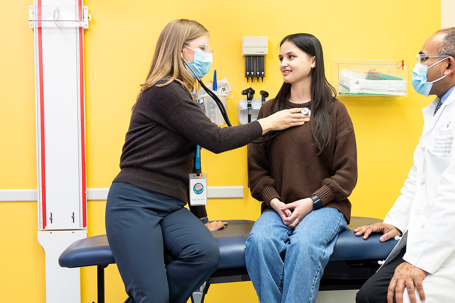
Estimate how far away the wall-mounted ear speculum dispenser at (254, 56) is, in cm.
236.7
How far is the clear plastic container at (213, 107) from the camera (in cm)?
232.2
